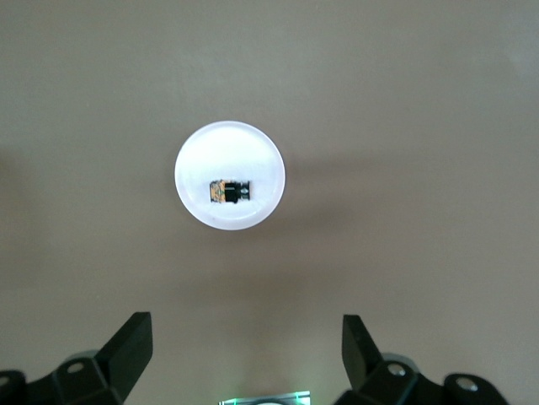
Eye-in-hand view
> Need depth of the white plate at <234, 151> from the camera.
Estimated at 54.9 centimeters.
> How far to the side of the end effector does the white plate at <234, 151> lie?
For the white plate at <234, 151>: 4.8 centimeters to the left.
> Up or down in the image to point at the white plate at <234, 151>?
Go up to aim at the white plate at <234, 151>.
